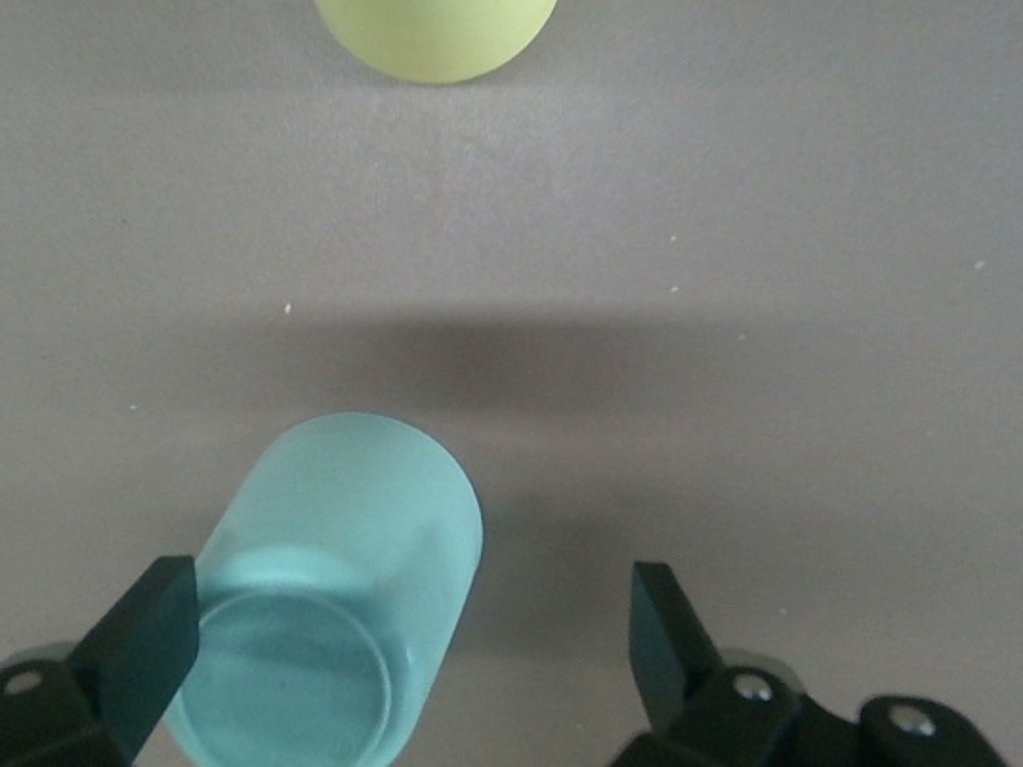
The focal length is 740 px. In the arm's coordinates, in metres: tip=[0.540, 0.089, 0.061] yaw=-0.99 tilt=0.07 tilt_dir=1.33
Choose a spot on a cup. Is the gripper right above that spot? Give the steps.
Cup: at (344, 586)
Going straight down, the gripper lands at: (421, 580)
Gap right in the image ≈ -0.014 m
Gap up in the image ≈ 0.007 m
Image right, in the arm's axes = (cos(yaw), sin(yaw)) = (cos(-0.99), sin(-0.99)) = (0.549, -0.836)
Image up, in the arm's axes = (-sin(yaw), cos(yaw)) = (0.836, 0.549)
Move = gap right × image right + gap up × image up = -0.014 × (0.549, -0.836) + 0.007 × (0.836, 0.549) = (-0.002, 0.016) m
New position = tip + move = (0.540, 0.089) + (-0.002, 0.016) = (0.538, 0.105) m
Distance to move = √((-0.002)² + 0.016²) = 0.016 m
Lined up (within 0.02 m)? 0.016 < 0.02, so yes
